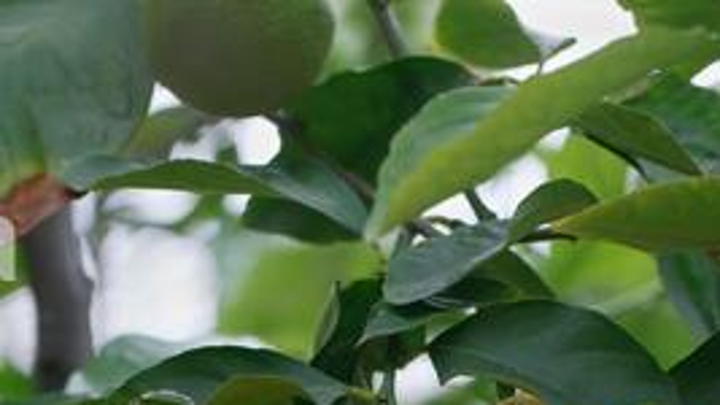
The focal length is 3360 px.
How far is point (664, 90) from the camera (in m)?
1.071
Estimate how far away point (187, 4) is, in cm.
104.8
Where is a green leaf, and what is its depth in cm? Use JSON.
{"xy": [511, 122], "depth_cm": 88.9}
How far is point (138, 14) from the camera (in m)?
1.051
